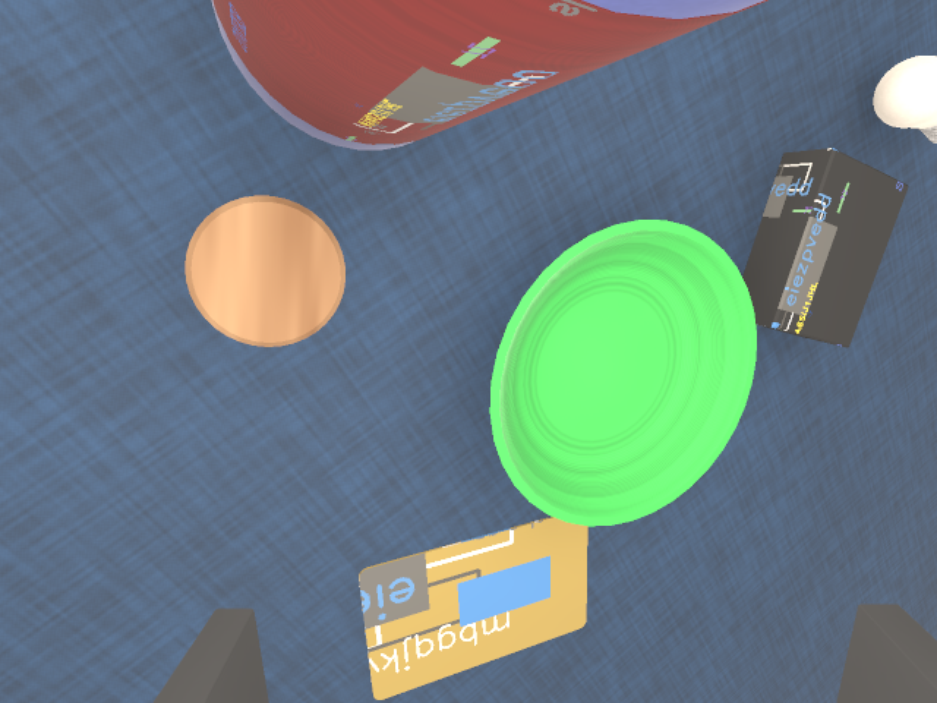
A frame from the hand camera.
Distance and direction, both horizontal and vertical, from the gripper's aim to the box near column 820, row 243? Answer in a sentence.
Shift 0.107 m right and 0.047 m up.
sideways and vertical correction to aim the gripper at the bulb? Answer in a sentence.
You'd go 0.140 m right and 0.096 m up.
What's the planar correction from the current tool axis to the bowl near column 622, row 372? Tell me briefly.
0.040 m right and 0.004 m up.
